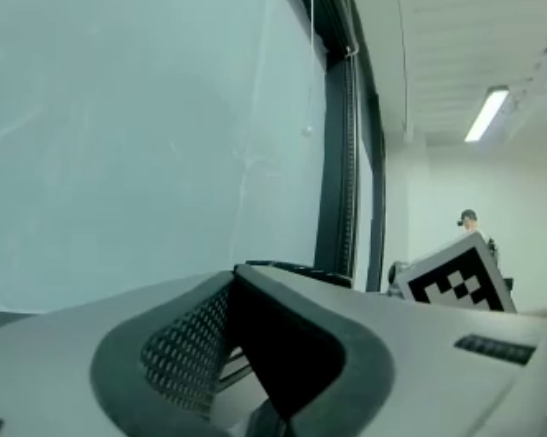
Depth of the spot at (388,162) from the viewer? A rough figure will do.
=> roughly 112 inches
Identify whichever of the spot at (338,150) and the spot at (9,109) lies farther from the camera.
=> the spot at (338,150)
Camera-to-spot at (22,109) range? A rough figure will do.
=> roughly 4 inches
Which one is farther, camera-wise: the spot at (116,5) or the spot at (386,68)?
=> the spot at (386,68)
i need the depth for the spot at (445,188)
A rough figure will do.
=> roughly 109 inches
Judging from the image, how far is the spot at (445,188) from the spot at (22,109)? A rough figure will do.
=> roughly 137 inches
